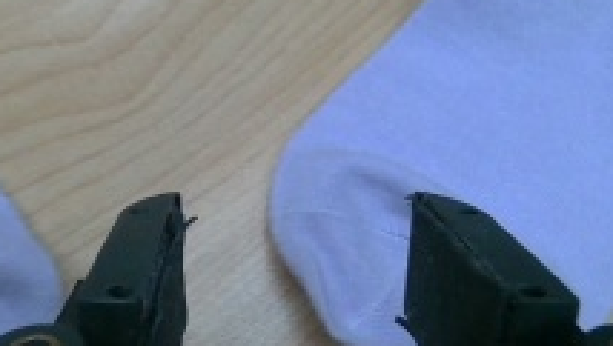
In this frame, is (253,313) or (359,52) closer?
(253,313)

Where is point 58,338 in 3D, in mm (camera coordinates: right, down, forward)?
(-28, 19, 67)

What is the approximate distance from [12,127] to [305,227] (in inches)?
3.09

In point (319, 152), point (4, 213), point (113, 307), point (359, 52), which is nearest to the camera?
point (113, 307)

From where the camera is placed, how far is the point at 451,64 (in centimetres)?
17.9

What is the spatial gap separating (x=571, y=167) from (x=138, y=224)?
120 mm

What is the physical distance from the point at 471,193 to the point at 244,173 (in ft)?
0.18

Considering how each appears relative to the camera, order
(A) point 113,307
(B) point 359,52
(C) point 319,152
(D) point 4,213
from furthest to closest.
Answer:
1. (B) point 359,52
2. (C) point 319,152
3. (D) point 4,213
4. (A) point 113,307

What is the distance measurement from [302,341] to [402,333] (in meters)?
0.02

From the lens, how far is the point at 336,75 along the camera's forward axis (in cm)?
17.6

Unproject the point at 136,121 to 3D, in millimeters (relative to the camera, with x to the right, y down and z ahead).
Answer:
(-44, -13, 158)

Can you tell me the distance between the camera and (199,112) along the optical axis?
0.533 feet

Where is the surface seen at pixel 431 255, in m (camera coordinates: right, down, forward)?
(0.018, 0.012, 0.095)

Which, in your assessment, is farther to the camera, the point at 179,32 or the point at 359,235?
the point at 179,32

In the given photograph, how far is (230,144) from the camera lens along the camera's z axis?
0.16 metres

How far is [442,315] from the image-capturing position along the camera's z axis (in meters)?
0.09

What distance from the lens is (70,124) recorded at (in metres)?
0.15

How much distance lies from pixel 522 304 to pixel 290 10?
0.13m

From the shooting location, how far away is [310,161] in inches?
6.11

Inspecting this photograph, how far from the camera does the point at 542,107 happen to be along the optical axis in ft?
0.58

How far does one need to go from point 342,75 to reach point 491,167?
1.82 inches

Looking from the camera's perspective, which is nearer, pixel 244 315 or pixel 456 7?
pixel 244 315

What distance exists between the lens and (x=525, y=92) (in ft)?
0.58
